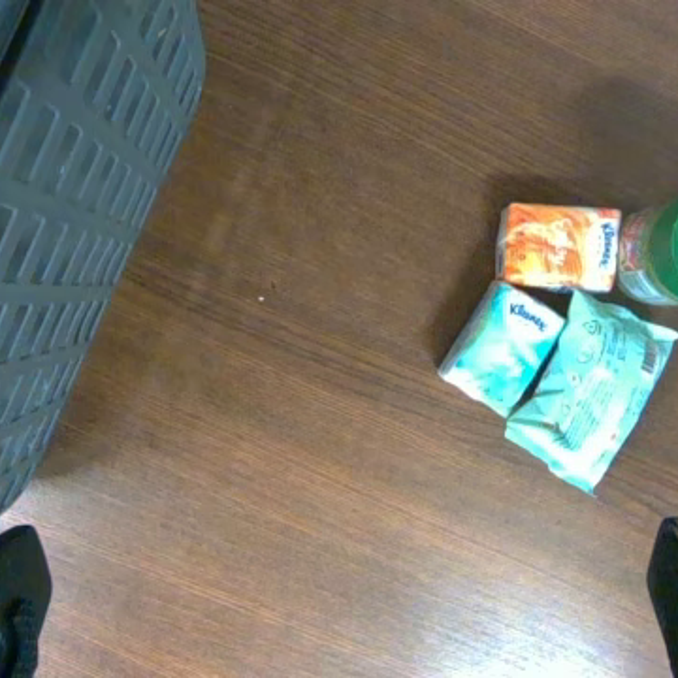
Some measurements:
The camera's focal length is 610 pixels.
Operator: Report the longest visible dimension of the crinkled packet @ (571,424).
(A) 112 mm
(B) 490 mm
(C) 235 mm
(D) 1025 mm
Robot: A
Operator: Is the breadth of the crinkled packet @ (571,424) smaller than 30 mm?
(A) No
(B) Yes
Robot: A
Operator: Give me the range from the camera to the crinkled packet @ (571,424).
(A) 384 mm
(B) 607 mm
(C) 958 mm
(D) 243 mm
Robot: A
